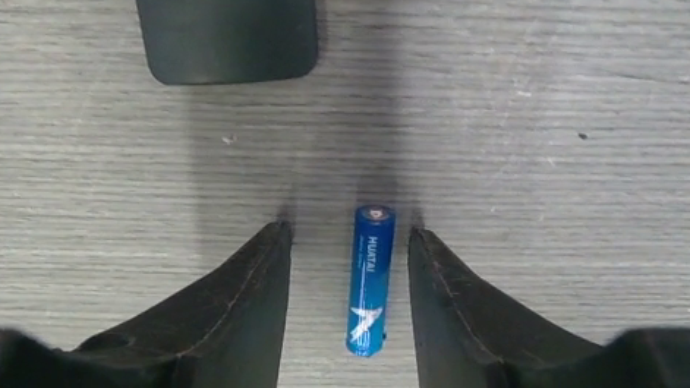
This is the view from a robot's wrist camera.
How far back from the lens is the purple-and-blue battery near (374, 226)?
I'd say 14.7 centimetres.
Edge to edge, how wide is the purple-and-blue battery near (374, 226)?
Looks like 1.0 centimetres.
